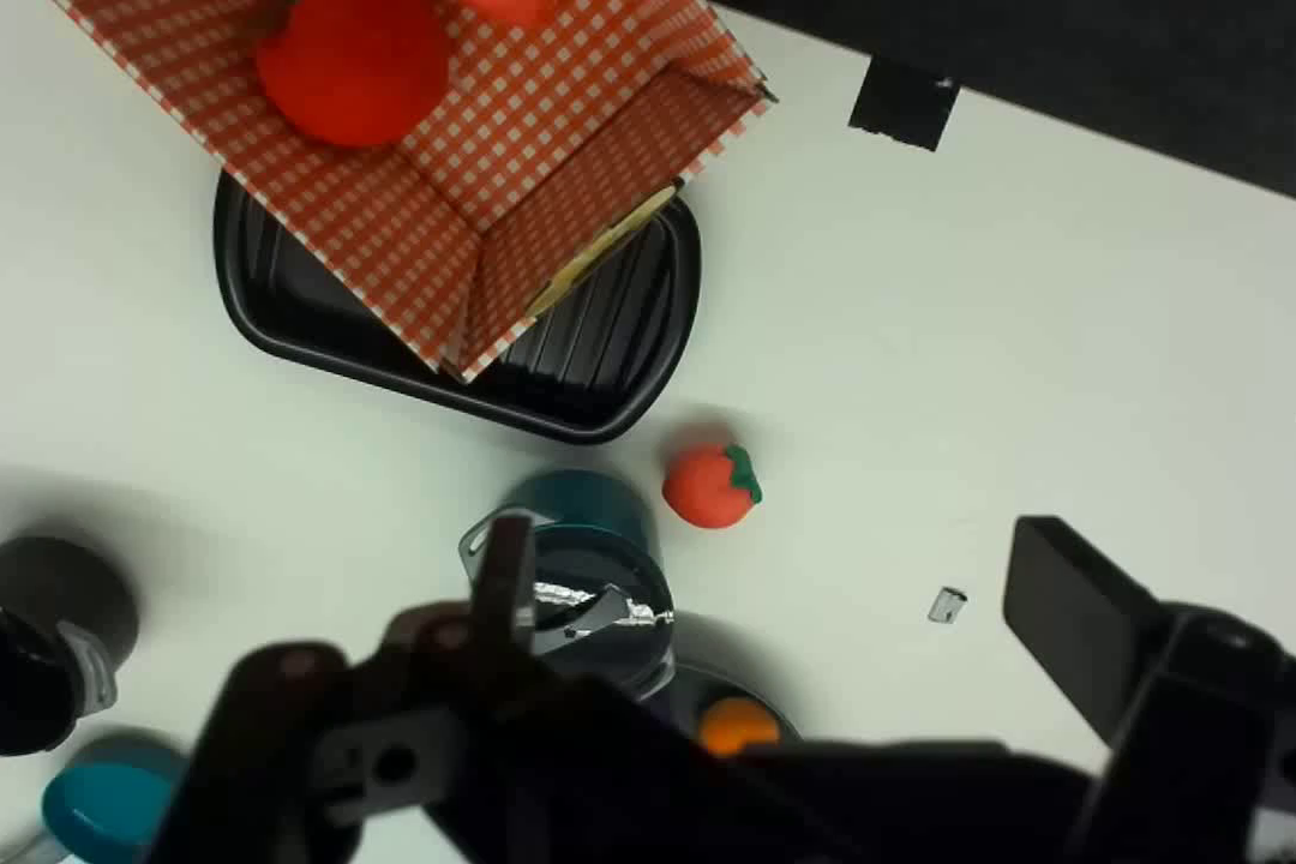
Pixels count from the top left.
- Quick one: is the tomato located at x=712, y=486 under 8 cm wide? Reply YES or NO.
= YES
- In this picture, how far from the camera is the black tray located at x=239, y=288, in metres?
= 0.480
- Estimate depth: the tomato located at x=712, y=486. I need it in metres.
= 0.506
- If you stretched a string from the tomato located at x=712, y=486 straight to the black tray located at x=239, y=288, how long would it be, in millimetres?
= 284
